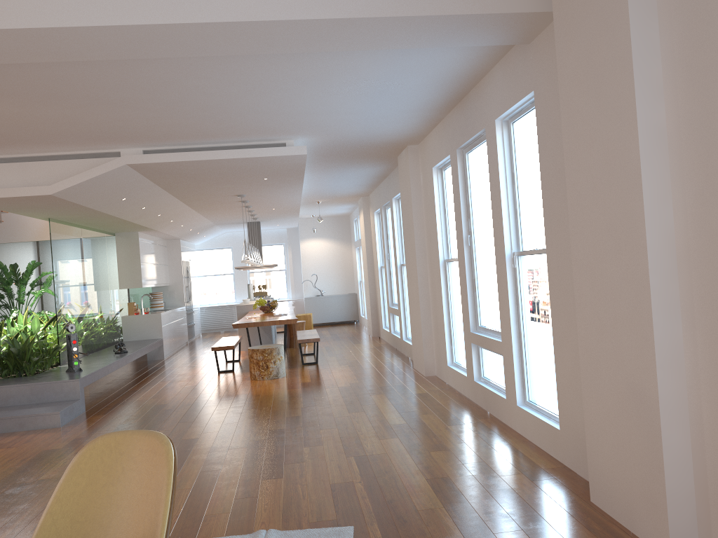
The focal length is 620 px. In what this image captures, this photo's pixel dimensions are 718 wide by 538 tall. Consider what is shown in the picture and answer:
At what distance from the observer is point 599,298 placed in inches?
118

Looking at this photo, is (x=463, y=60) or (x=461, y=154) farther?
(x=461, y=154)

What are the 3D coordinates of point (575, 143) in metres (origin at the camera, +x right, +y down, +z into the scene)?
(1.08, -0.63, 3.11)

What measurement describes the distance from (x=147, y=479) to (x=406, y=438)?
2703 mm

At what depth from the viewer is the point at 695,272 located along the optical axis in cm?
246

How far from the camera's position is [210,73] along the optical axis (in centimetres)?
422

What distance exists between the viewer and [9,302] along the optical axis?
10299 mm

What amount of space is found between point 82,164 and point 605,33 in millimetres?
5232

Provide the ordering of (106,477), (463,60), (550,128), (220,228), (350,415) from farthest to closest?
1. (220,228)
2. (350,415)
3. (463,60)
4. (550,128)
5. (106,477)

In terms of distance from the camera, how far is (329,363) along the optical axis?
891 cm

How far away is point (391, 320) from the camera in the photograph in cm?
1039

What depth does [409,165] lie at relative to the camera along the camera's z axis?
23.8ft

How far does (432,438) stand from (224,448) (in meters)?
1.60

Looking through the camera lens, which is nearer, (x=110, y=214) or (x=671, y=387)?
(x=671, y=387)

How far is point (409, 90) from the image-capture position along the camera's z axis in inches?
196

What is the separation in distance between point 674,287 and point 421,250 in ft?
15.5

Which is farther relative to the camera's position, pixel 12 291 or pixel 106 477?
pixel 12 291

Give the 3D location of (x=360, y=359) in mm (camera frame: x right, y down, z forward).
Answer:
(26, 1319, 9100)

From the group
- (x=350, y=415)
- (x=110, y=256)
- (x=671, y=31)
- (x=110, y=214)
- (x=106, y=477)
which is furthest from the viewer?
(x=110, y=256)

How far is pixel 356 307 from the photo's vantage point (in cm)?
1543

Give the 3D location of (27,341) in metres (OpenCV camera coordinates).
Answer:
(-3.83, 0.84, 7.19)

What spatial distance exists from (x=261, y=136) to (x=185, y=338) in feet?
26.0

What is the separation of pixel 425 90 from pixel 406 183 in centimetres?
251
